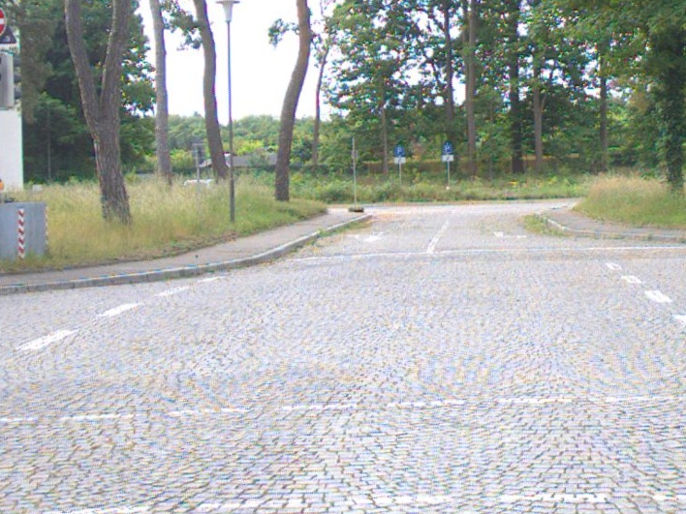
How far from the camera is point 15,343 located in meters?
15.3

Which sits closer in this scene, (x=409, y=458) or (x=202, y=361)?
(x=409, y=458)

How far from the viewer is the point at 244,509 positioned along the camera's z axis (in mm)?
7475

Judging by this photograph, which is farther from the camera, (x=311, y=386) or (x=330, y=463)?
(x=311, y=386)

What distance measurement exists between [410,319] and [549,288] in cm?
388

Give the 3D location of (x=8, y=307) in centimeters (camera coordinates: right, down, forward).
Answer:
(-418, 58, 2044)

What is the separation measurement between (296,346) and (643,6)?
2700cm

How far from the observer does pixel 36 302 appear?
21059 mm

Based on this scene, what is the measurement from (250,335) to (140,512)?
7809 mm

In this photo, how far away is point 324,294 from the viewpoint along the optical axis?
19498 mm

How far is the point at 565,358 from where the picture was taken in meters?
12.4

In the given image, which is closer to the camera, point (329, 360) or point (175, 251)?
point (329, 360)

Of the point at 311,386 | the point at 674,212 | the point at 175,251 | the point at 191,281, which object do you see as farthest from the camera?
the point at 674,212

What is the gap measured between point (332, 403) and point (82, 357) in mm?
4193

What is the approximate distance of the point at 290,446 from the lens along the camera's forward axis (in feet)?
28.7

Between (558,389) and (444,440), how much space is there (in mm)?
1981

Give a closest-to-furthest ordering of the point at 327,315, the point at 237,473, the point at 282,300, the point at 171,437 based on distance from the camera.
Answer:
the point at 237,473 → the point at 171,437 → the point at 327,315 → the point at 282,300

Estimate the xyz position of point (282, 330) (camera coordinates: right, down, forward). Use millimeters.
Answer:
(-584, 680, 15549)

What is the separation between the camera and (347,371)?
39.5 ft

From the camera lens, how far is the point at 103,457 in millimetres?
8966

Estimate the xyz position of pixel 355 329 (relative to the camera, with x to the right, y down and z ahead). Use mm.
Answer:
(128, 663, 15158)

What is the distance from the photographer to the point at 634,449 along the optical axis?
27.7 ft

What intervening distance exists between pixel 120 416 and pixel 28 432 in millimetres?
696
